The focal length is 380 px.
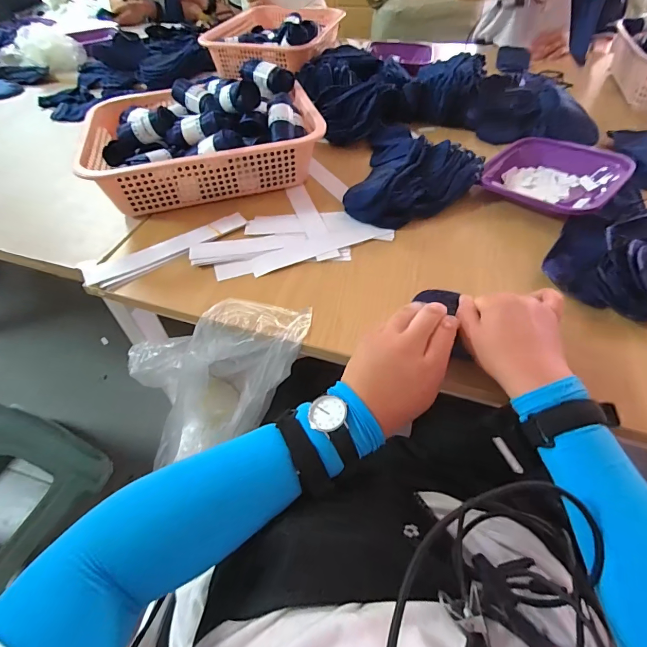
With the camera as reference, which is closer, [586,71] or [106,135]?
[106,135]

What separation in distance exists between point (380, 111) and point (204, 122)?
1.145 feet

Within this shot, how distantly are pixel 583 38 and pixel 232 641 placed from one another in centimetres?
109.5

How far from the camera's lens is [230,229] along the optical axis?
1.918 ft

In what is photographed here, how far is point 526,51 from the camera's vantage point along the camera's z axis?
101.4cm

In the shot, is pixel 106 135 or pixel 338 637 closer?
pixel 338 637

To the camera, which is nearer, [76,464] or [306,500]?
[306,500]

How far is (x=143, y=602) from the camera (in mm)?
321

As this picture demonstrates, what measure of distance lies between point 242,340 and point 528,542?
0.370 metres

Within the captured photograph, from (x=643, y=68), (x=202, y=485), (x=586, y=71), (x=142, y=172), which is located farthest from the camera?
(x=586, y=71)

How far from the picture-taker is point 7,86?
0.977 m

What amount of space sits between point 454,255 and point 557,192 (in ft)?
0.751

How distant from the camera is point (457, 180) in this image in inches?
23.07

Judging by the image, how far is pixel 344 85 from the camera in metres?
0.756

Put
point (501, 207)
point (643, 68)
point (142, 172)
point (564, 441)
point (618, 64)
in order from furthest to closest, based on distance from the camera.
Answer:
1. point (618, 64)
2. point (643, 68)
3. point (501, 207)
4. point (142, 172)
5. point (564, 441)

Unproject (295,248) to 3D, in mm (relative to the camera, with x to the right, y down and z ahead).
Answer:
(-43, -114, 551)

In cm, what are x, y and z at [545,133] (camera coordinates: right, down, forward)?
(41.4, -35.8, 68.4)

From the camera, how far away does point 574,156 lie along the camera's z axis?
621mm

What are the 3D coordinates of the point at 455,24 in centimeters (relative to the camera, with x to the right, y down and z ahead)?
(77.4, -175.9, 205.4)

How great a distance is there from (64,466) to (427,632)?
1014mm

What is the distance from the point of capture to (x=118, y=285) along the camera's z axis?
530 mm

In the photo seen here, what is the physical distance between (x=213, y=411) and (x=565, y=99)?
870 mm

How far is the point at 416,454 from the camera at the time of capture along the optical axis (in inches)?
20.93
